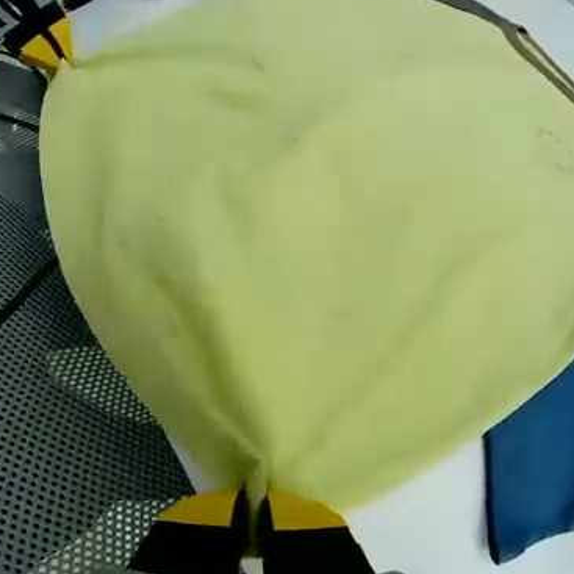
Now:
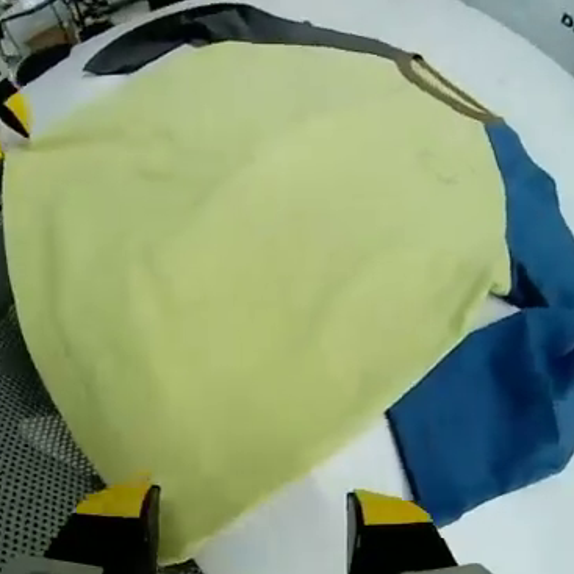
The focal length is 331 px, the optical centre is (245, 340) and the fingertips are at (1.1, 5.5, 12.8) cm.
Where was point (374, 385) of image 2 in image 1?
[488, 399]
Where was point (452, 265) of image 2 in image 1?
[569, 272]
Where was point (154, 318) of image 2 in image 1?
[228, 271]
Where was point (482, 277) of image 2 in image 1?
out of view
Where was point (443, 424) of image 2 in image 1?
[531, 454]
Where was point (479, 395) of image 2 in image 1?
[566, 429]
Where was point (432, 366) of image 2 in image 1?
[540, 387]
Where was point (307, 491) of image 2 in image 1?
[390, 509]
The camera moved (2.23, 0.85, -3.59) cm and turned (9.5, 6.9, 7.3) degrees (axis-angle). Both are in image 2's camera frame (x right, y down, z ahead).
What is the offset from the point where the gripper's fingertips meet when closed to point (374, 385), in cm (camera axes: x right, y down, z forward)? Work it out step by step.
Same point in image 1: (488, 399)
Lens distortion: too large to triangulate
Estimated depth ~ 14.5 cm
Right of the camera ~ 6.0 cm
Down from the camera ~ 2.1 cm
From the fingertips = (right, down, depth) - fingertips = (6.0, 2.1, 14.5) - (1.1, 5.5, 12.8) = (4.9, -3.4, 1.7) cm
Is that point where the fingertips would close? no
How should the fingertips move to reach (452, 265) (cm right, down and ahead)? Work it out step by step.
Same point in image 1: (569, 272)
Lens distortion: too large to triangulate
Estimated depth ~ 15.8 cm
Right of the camera ~ 11.8 cm
Down from the camera ~ -4.3 cm
From the fingertips = (right, down, depth) - fingertips = (11.8, -4.3, 15.8) - (1.1, 5.5, 12.8) = (10.7, -9.8, 3.0) cm
Is that point where the fingertips would close? no
